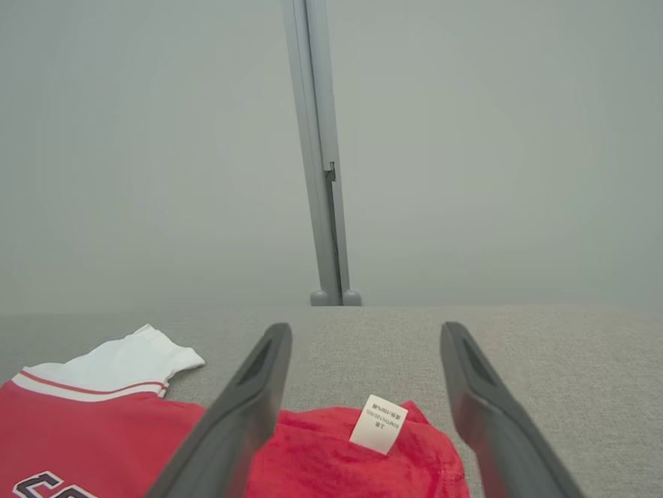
camera-to-label distance ... 223 millimeters
estimated width of the label ... 26 millimeters
